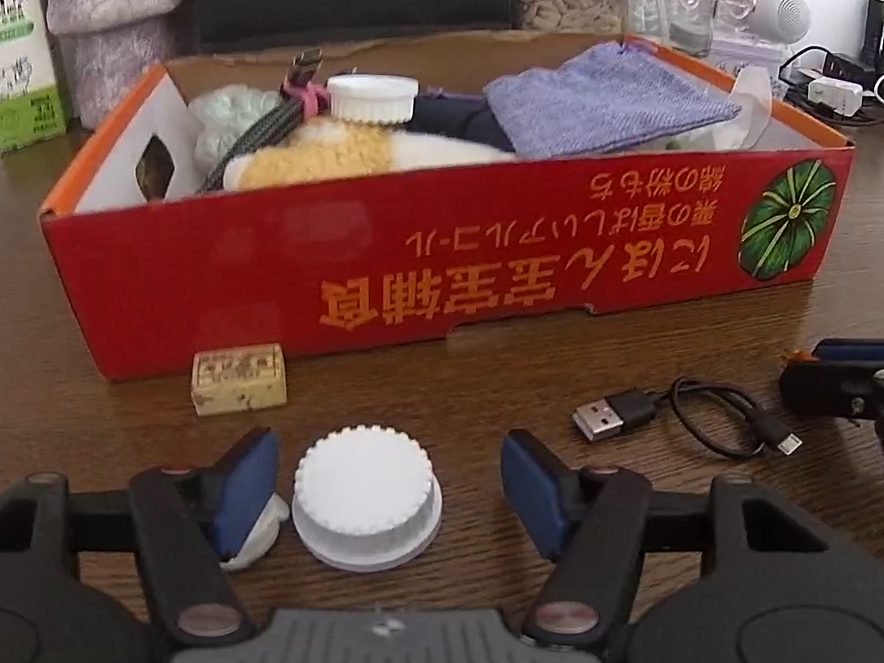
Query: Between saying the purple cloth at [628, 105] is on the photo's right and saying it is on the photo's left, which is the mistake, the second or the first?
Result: the second
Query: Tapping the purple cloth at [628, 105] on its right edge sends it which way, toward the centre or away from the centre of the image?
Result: toward the centre
